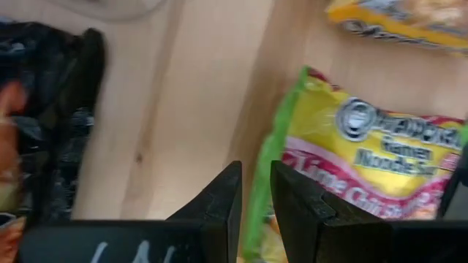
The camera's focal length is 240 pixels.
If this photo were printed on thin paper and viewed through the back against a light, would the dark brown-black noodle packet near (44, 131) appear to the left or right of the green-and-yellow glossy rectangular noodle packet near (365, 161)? right
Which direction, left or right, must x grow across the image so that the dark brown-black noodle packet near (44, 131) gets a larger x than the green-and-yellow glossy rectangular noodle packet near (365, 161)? left
